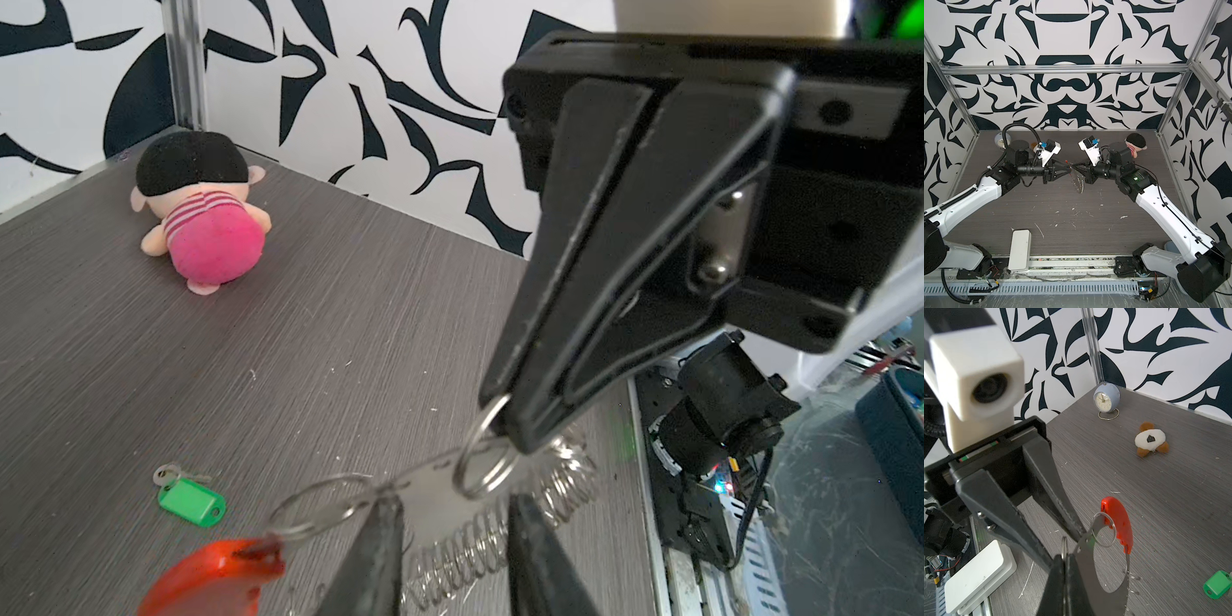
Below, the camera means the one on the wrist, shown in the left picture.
Operator: What's the along-axis gap between the gripper tips and the pink-bodied doll at [210, 223] in centimetres?
Robot: About 36.1 cm.
